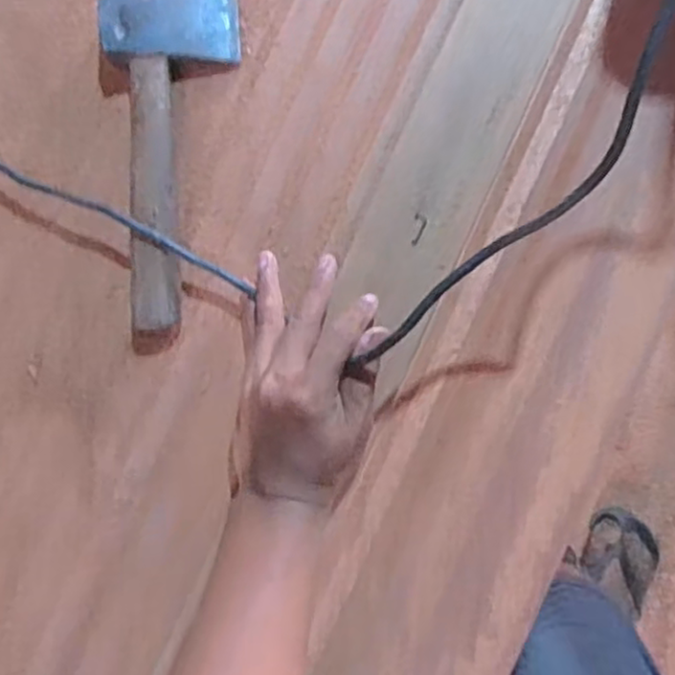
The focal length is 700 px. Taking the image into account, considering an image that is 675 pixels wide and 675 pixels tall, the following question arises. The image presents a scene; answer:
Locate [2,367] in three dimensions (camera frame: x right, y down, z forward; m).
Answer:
(-0.266, 0.021, 0.563)

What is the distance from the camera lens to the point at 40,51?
1.783ft

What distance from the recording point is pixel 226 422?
0.537 m

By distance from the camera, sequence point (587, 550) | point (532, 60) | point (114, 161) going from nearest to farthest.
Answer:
point (532, 60) → point (114, 161) → point (587, 550)

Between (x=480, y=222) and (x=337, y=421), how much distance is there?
175 millimetres

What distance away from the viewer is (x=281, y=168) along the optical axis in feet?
1.724

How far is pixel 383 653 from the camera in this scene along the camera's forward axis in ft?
1.738

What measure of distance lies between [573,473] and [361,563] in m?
0.163

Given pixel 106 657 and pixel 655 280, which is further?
pixel 106 657

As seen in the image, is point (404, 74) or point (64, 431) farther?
point (64, 431)

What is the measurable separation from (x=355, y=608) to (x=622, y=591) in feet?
2.684

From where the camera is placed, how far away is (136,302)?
532mm

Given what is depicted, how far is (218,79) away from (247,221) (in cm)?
11.4

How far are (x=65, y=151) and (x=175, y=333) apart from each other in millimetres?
175

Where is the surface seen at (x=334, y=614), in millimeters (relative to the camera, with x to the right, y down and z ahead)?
(-2, 192, 532)

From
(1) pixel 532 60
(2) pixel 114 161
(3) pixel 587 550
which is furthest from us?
(3) pixel 587 550

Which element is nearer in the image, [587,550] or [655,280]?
[655,280]

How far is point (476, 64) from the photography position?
0.491 meters

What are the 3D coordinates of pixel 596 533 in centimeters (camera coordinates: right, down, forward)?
(42.0, 31.0, 119.9)

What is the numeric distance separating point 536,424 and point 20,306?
15.99 inches

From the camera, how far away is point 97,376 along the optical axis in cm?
55.6

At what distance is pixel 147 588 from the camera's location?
539 millimetres

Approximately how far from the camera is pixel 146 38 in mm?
507
